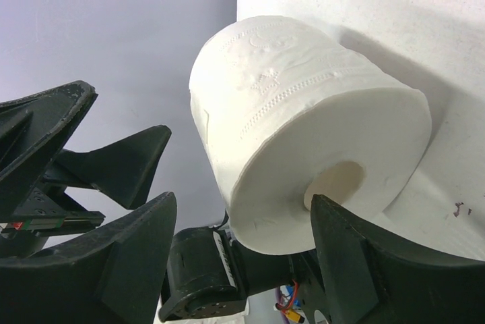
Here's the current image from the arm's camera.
Tell me how far the end effector's fingertips are from the plain white roll at [302, 113]. Answer in centimeters. Round it.
Answer:
Around 6 cm.
